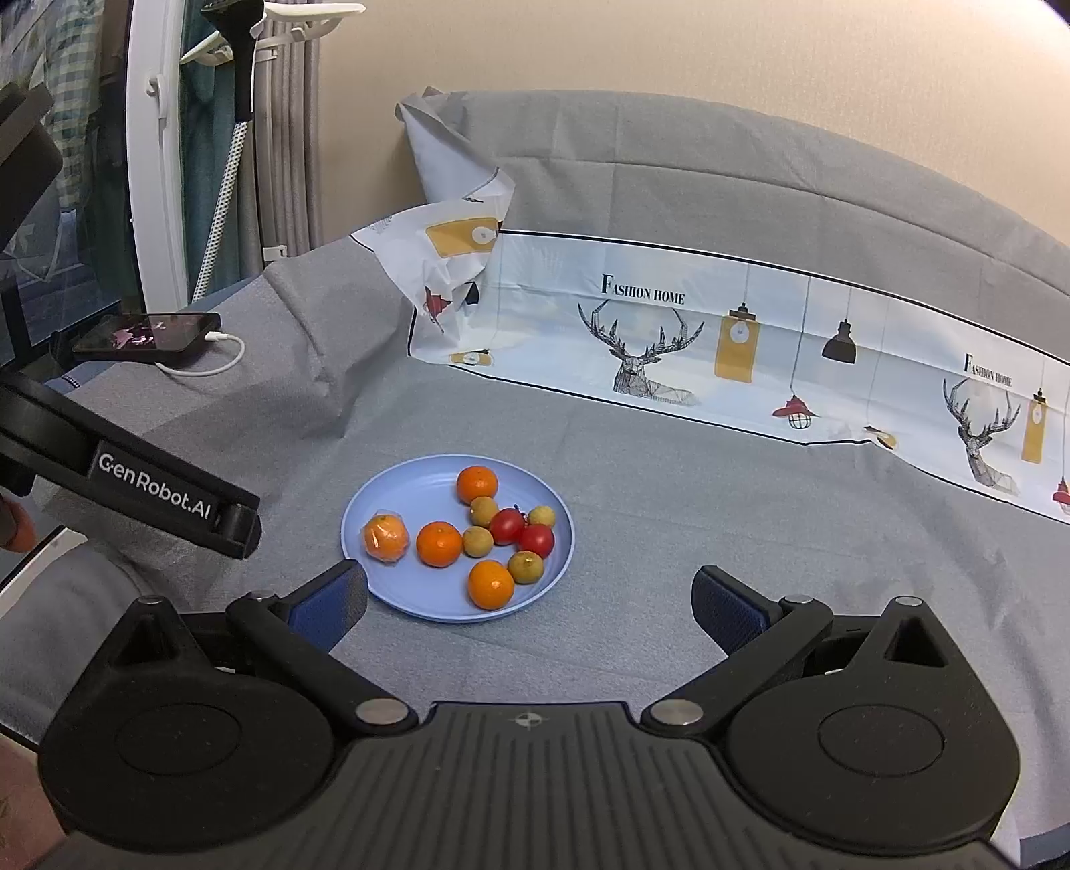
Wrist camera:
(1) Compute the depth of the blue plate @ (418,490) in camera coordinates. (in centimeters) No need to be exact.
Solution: The blue plate @ (418,490) sits about 46 cm away.
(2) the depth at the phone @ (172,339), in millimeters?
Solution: Looks like 342 mm.
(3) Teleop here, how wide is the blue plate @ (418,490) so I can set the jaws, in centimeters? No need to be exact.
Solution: Just about 19 cm.
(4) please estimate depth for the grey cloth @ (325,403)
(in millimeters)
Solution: It's 484 mm away.
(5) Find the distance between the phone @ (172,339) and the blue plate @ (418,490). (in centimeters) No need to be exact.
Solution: They're about 27 cm apart.
